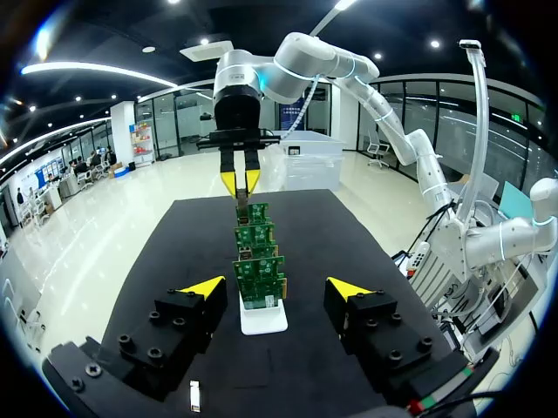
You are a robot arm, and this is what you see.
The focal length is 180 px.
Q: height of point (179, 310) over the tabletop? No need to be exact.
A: approximately 243 millimeters
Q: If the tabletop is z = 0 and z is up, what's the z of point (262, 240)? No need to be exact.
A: approximately 121 millimeters
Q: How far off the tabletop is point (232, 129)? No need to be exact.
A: approximately 293 millimeters
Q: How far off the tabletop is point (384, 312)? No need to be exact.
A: approximately 240 millimeters
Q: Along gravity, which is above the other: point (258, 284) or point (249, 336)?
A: point (258, 284)
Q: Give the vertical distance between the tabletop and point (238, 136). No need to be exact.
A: approximately 281 millimeters
